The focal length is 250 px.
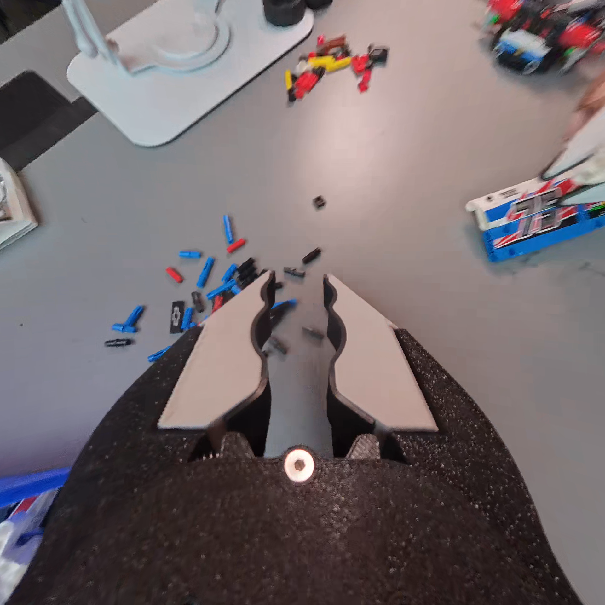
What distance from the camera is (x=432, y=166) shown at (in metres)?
0.209

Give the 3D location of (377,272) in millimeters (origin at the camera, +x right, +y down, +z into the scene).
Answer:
(56, -22, 188)

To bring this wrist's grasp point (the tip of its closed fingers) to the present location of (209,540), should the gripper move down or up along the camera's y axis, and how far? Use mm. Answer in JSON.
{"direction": "down", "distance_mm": 54}

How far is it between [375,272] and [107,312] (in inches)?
8.02

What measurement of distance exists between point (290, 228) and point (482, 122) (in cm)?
19.0

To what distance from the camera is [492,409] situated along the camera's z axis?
0.159 m

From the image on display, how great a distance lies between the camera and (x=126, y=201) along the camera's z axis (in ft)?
0.719

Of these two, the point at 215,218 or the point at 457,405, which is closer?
the point at 457,405

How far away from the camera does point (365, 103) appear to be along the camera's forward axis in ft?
0.760

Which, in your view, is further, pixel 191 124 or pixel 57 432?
pixel 191 124

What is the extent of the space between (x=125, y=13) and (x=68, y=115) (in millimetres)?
150

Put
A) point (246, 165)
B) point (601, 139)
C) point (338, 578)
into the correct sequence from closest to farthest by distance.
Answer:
point (338, 578) < point (601, 139) < point (246, 165)

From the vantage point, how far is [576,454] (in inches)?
5.87

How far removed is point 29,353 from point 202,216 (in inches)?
6.40

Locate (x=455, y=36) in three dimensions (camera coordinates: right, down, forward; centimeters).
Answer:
(14.8, -25.7, 24.6)

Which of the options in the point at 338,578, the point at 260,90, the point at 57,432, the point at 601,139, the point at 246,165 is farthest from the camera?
the point at 260,90

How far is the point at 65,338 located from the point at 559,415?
0.337 m

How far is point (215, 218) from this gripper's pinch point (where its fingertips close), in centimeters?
10.7

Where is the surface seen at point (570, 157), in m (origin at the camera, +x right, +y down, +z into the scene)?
(0.132, -0.071, 0.125)

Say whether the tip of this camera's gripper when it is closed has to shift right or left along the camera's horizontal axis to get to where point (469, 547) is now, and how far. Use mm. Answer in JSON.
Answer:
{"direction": "right", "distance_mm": 27}

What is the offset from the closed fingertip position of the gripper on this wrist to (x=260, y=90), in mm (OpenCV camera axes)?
(-41, -190, 92)

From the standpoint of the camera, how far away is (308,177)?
0.214 m

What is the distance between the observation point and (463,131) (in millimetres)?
216

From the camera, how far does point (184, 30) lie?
0.839 feet

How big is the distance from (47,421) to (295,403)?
0.555 ft

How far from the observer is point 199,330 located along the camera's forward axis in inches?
3.66

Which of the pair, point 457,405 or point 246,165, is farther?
point 246,165
